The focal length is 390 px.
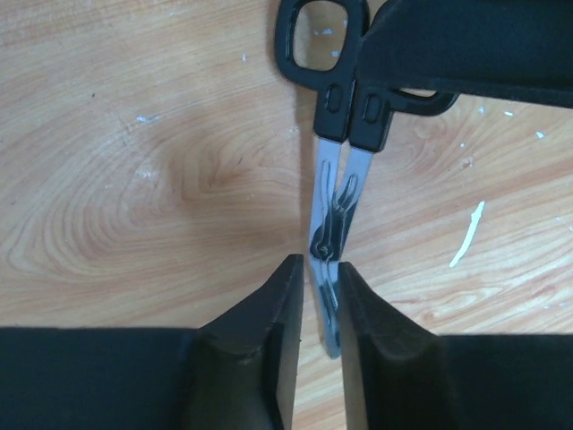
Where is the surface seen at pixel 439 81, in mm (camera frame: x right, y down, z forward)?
(40, -35, 99)

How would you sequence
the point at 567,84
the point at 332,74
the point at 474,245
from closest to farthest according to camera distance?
1. the point at 567,84
2. the point at 332,74
3. the point at 474,245

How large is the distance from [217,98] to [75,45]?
4.3 centimetres

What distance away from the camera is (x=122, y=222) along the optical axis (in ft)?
0.47

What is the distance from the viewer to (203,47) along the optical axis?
0.13 metres

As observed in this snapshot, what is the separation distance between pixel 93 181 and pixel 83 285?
3.9cm

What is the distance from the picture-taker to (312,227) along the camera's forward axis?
0.15m

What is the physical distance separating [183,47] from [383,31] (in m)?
0.06

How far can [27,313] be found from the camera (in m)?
0.15

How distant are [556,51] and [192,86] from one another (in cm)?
10.4

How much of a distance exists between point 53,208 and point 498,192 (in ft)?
0.59

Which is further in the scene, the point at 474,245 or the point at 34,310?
the point at 474,245

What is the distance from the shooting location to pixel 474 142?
159 millimetres

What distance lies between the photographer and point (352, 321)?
0.09 m

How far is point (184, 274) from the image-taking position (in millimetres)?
153

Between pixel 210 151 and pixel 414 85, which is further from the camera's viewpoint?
pixel 210 151

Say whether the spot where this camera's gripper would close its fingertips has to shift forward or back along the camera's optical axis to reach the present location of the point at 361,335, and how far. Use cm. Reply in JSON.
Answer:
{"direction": "back", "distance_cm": 7.4}

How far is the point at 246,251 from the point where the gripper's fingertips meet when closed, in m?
0.03

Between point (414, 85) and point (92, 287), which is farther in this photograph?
point (92, 287)

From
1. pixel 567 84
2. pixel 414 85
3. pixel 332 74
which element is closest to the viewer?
pixel 567 84

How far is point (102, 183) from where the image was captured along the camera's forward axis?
13.6 cm

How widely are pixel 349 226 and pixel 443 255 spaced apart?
0.183 ft

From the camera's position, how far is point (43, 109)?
126mm

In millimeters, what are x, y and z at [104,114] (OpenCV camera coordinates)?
(-58, -32, 129)

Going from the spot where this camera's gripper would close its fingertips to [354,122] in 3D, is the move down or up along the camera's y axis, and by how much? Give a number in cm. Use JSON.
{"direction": "up", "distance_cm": 5.2}

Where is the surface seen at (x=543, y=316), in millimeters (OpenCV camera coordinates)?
(143, 57, 202)

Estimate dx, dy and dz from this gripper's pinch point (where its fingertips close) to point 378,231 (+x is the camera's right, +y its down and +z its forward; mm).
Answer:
(27, -13, 15)
